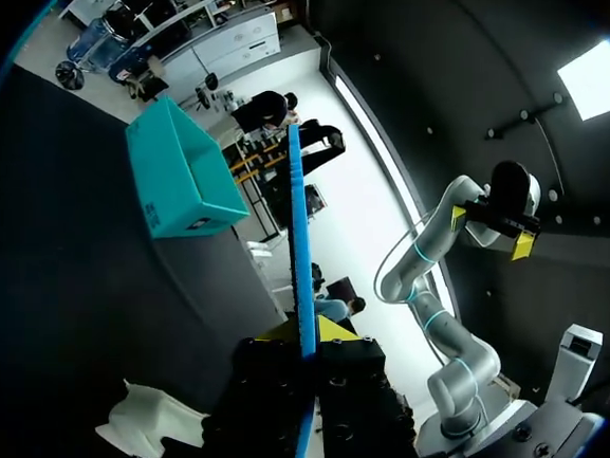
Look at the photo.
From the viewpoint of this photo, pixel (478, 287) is 9.2 ft away.
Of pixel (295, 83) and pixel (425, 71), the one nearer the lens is pixel (425, 71).
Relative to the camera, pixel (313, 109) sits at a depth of 10.8 ft.
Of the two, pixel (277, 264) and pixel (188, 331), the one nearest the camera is pixel (188, 331).
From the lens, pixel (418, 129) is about 9.2 ft away.
